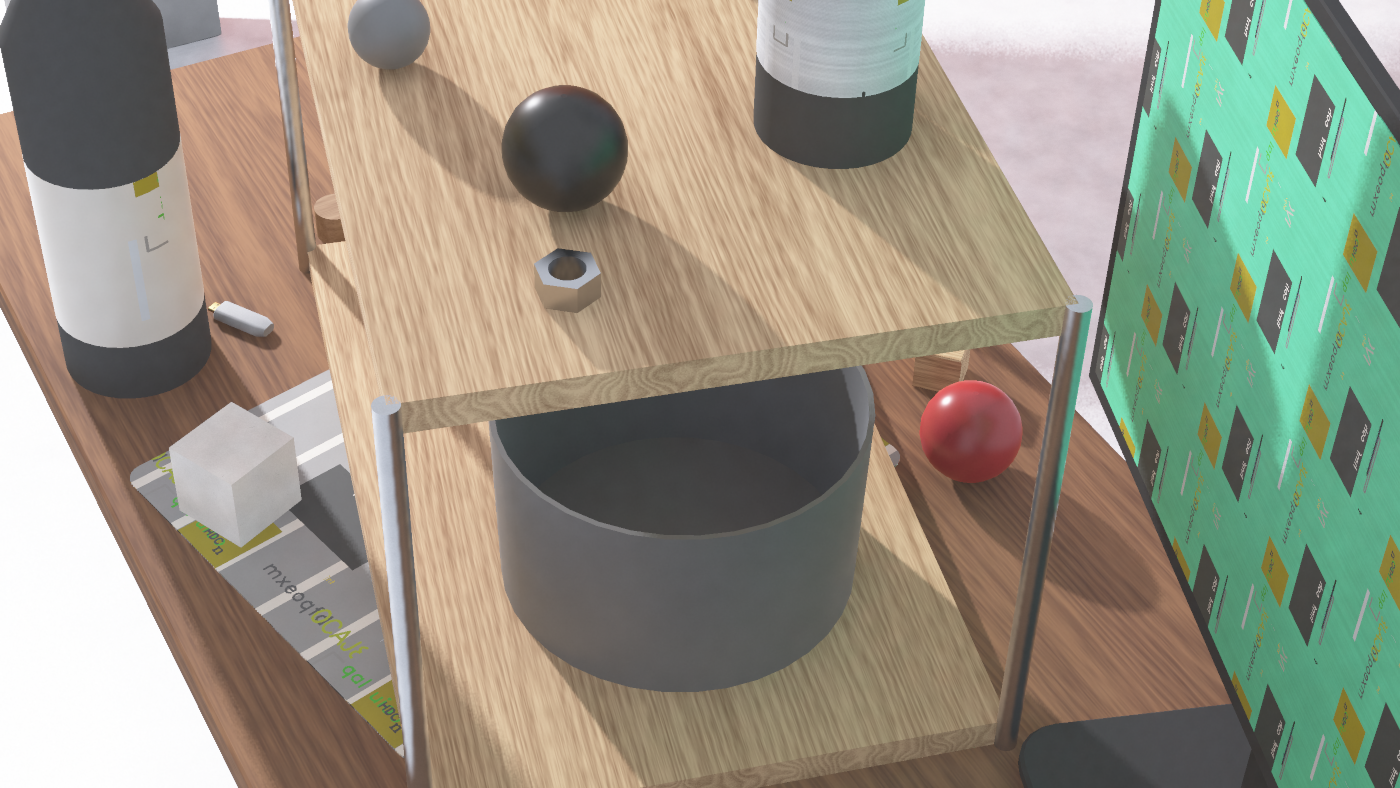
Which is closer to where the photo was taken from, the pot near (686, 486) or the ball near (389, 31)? ball
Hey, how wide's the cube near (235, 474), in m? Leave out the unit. 0.08
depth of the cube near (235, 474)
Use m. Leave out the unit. 1.28
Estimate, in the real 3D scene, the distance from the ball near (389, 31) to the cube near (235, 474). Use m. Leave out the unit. 0.29
